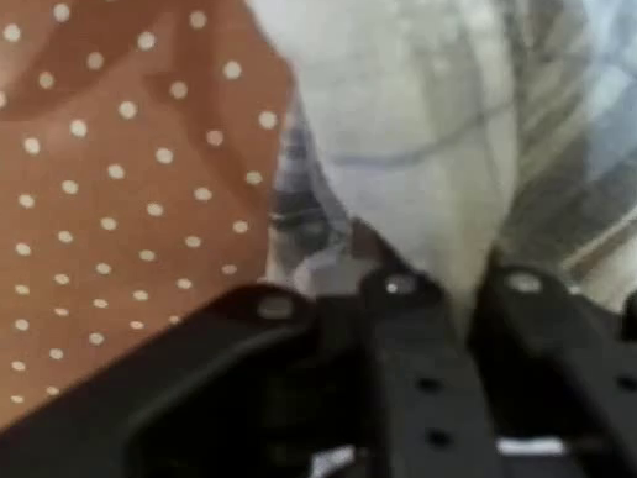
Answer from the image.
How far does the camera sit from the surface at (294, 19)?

4.7 inches or so.

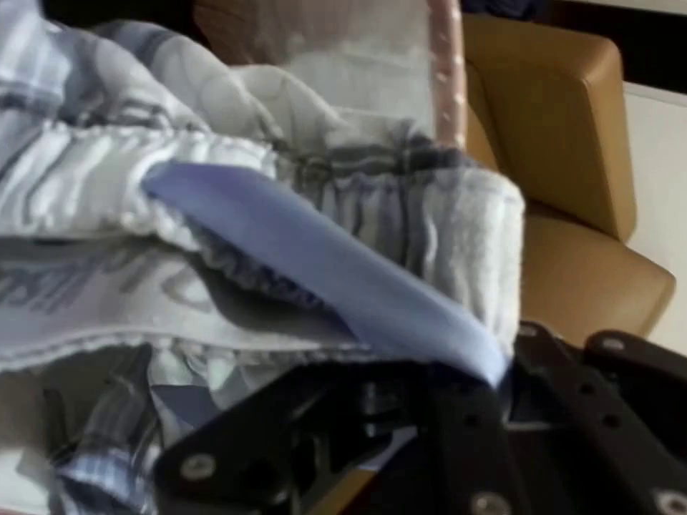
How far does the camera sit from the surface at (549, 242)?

52.0 inches or so.

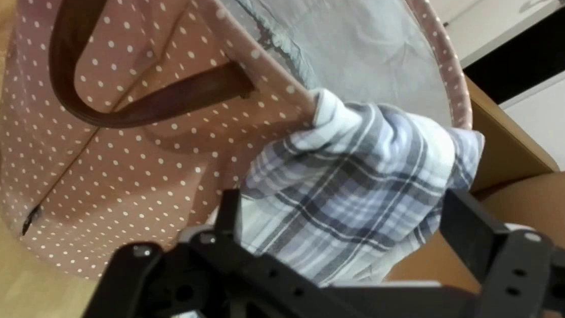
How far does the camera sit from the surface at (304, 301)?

3.2 inches or so.

